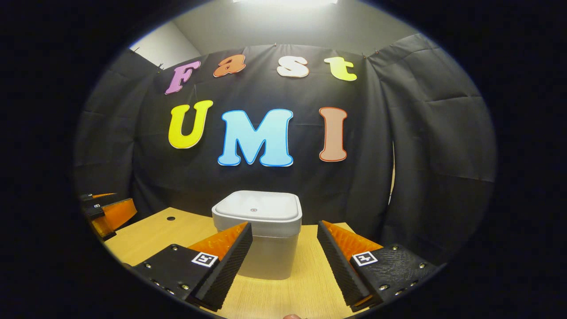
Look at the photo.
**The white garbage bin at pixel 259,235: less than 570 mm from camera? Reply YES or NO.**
YES

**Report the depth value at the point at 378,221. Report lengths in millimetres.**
643

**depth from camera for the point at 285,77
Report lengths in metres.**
0.659

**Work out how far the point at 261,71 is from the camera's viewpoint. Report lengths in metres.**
0.652

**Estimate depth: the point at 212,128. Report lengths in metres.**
0.647

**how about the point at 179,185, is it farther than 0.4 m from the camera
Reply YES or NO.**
YES

